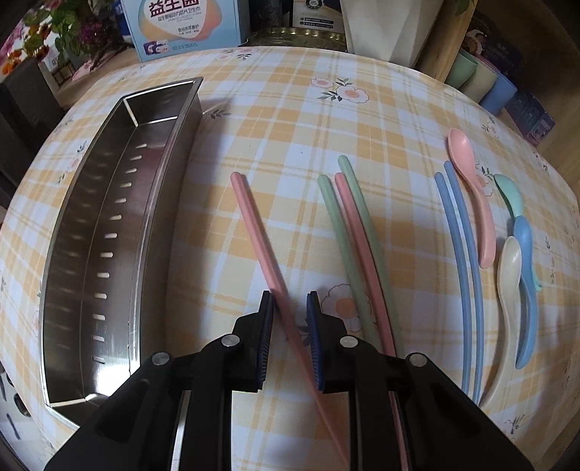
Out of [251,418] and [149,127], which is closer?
[251,418]

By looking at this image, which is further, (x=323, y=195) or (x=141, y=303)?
(x=323, y=195)

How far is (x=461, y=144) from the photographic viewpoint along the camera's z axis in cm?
18.0

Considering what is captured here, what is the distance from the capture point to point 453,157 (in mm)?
180

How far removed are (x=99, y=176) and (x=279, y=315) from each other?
19.1 cm

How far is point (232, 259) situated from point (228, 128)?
0.126 m

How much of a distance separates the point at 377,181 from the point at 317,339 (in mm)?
134

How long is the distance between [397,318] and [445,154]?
0.184 meters

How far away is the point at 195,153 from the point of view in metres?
0.178

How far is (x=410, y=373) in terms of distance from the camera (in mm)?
59

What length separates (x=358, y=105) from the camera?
21.5 centimetres

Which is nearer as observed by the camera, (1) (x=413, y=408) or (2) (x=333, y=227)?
(1) (x=413, y=408)

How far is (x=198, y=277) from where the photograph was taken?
5.35 inches

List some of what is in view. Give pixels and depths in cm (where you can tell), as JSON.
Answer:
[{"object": "steel perforated utensil tray", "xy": [102, 244], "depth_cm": 13.9}, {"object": "light blue box", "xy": [185, 18]}, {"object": "lone pink chopstick", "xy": [258, 236], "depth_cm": 14.9}]

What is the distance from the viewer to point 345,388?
0.064 meters

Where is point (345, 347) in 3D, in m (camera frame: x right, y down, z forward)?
(0.020, 0.040, 0.073)

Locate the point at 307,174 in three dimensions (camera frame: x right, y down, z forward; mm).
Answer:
(13, -46, 171)

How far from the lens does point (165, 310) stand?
0.412 ft
